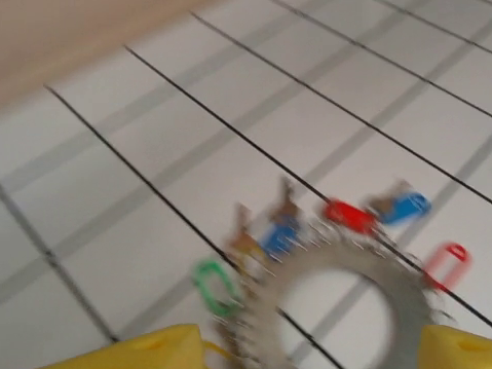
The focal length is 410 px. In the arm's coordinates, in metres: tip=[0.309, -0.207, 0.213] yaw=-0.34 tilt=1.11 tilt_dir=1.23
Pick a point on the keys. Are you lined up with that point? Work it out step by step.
Keys: pixel (404, 206)
Going straight down, the gripper lands: below the image
Error right in the image ≈ 0.086 m
Error up in the image ≈ 0.180 m
Image right, in the arm's axes = (cos(yaw), sin(yaw)) = (cos(-0.34), sin(-0.34)) = (0.943, -0.333)
Image up, in the arm's axes = (-sin(yaw), cos(yaw)) = (0.333, 0.943)
Move = error right · image right + error up · image up = 0.086 · (0.943, -0.333) + 0.180 · (0.333, 0.943) = (0.141, 0.141) m
New position = tip + move = (0.309, -0.207) + (0.141, 0.141) = (0.450, -0.066) m
Length of the move = √(0.141² + 0.141²) = 0.199 m
Lined up (within 0.02 m)? 0.199 ≥ 0.02, so no
